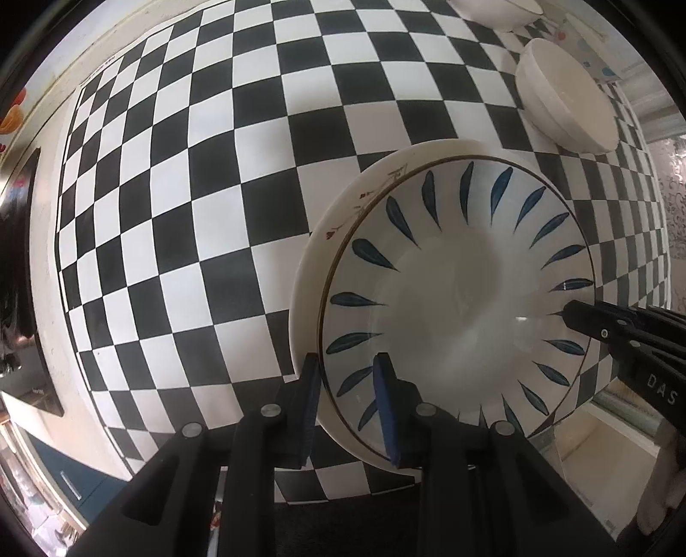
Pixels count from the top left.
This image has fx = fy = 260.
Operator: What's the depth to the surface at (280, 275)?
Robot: 17.0cm.
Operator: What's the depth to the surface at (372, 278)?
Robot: 15.0cm.
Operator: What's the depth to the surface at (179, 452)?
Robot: 5.5cm.
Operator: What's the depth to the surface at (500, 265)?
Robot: 16.1cm.
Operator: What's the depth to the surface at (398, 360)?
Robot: 16.4cm.
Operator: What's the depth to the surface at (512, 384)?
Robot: 16.3cm.
